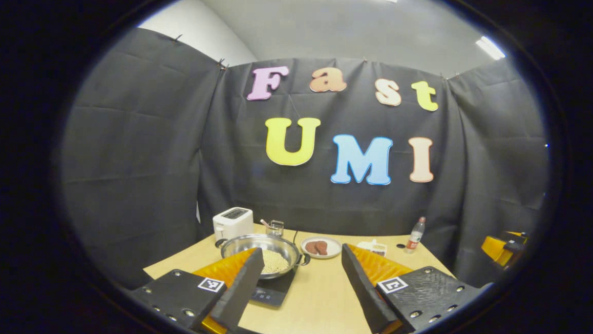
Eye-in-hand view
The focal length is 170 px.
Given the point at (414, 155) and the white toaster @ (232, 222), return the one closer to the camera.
The white toaster @ (232, 222)
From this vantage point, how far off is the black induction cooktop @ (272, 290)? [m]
0.374 m
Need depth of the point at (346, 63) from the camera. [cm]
91.8 cm
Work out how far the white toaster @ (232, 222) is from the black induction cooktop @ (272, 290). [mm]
398 mm
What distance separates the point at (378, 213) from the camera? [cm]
89.4 cm
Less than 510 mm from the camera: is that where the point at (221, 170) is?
No
